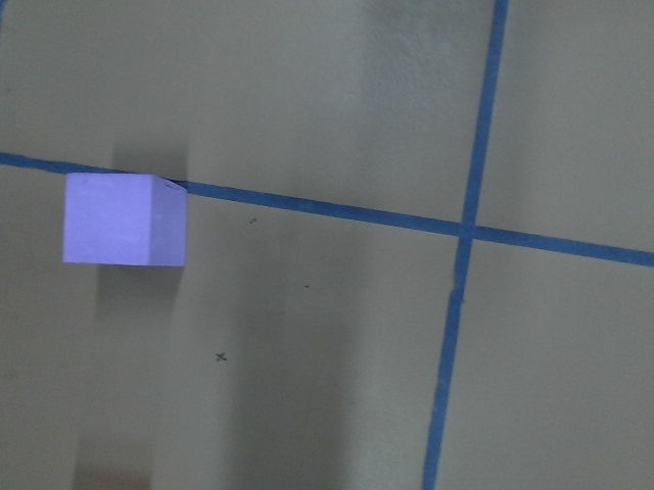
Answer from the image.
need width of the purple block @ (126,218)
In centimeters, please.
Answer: about 8.1 cm
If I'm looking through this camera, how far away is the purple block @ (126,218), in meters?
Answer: about 0.307 m
